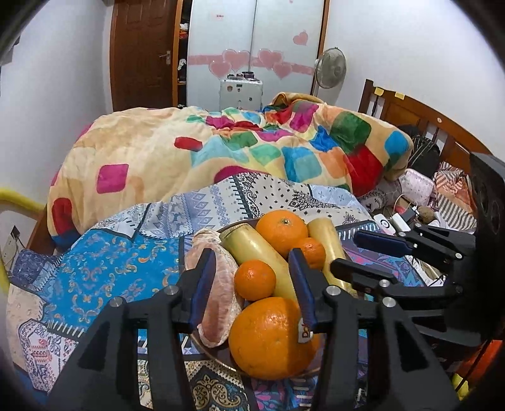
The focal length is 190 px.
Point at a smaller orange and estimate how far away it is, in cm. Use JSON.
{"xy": [255, 277], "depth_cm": 13.9}
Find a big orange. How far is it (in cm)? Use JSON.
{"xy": [265, 347], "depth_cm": 9.6}
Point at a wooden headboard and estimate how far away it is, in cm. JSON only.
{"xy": [400, 110], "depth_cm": 96.6}
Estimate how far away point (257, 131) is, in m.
0.670
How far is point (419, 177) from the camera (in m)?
0.659
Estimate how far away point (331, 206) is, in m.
0.323
